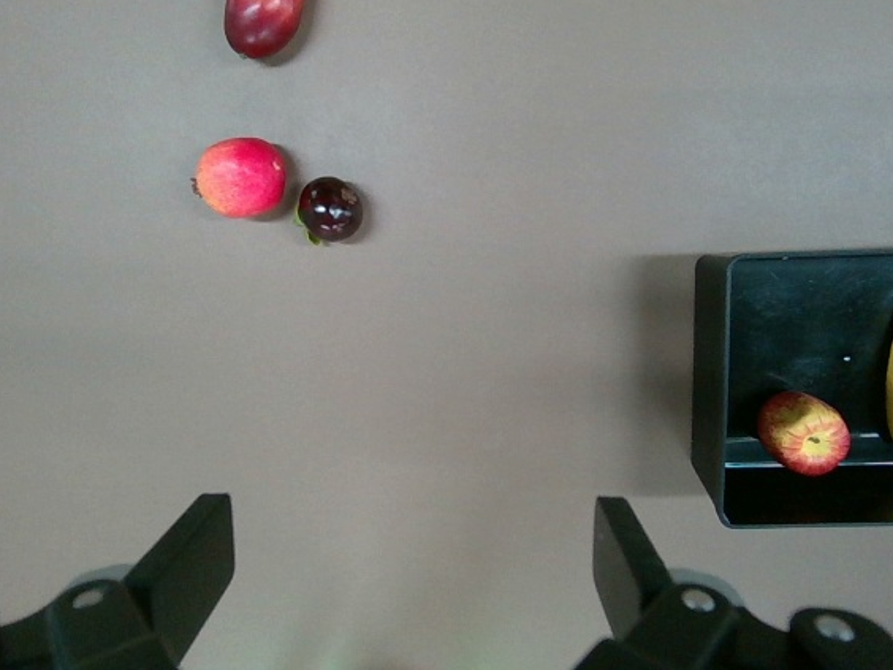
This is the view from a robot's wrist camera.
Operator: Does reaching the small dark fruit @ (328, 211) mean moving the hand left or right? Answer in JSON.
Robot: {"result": "left"}
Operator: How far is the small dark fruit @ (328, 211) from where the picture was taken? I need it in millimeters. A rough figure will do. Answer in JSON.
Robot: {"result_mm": 556}
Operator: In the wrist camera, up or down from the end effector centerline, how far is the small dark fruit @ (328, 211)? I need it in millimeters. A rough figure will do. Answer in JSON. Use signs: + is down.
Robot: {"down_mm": -105}
